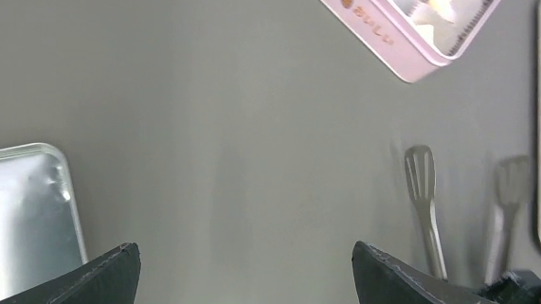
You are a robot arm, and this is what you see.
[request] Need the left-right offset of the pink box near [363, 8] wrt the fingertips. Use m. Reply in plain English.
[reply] Measured sideways from the fingers, the position of the pink box is 0.12 m to the right.
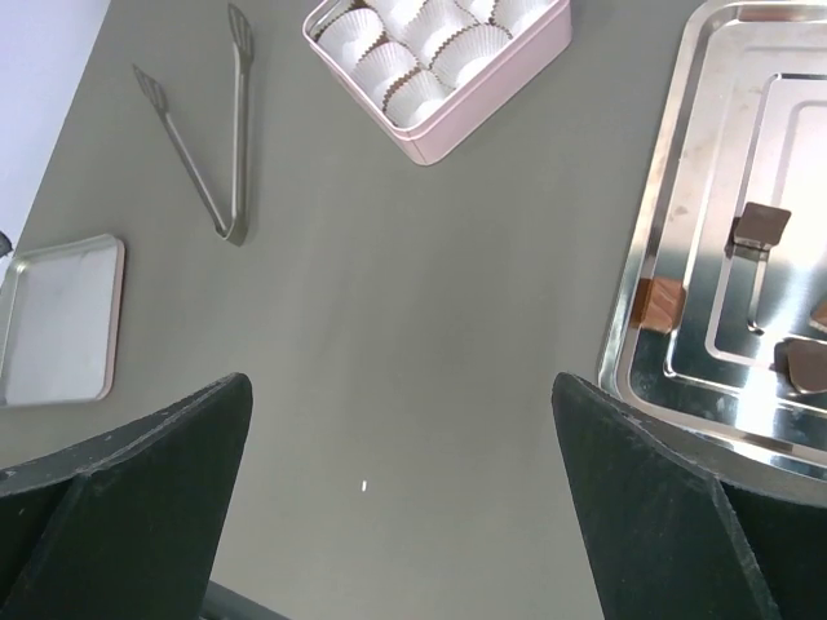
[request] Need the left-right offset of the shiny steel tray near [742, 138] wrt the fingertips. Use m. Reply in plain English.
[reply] Measured sideways from the fingers, the position of the shiny steel tray near [742, 138] is 0.25 m to the right.
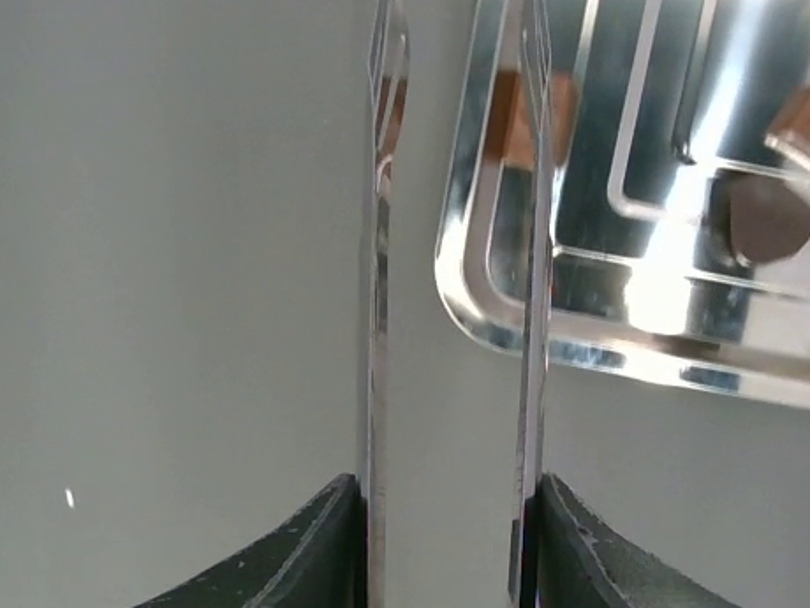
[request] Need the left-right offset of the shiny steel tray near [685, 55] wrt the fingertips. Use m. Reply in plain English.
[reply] Measured sideways from the fingers, the position of the shiny steel tray is 0.09 m to the right.
